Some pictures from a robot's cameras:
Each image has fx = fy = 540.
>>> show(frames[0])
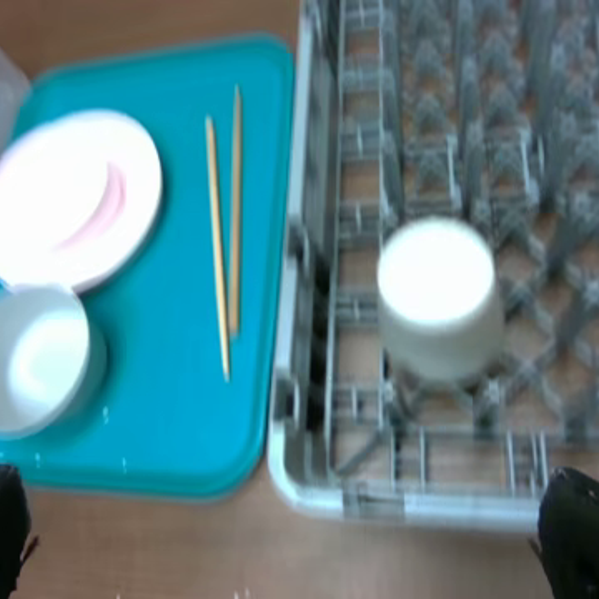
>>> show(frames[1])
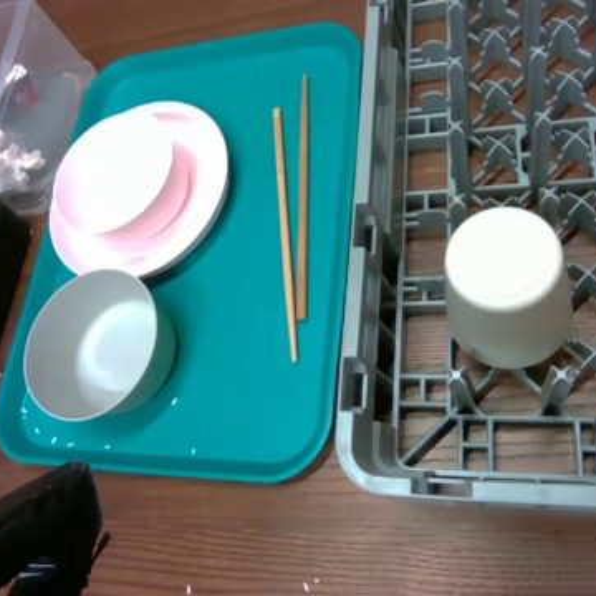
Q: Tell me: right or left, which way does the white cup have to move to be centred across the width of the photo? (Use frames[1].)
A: left
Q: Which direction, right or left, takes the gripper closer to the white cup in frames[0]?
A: right
